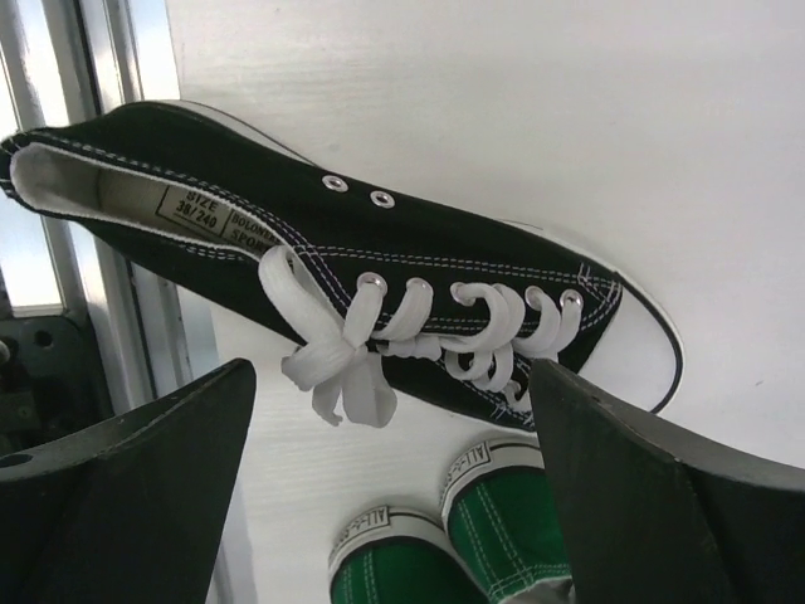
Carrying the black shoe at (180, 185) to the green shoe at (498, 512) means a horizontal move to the right in the frame.
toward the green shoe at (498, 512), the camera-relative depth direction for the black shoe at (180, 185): farther
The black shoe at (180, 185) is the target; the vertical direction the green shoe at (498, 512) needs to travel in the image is up.
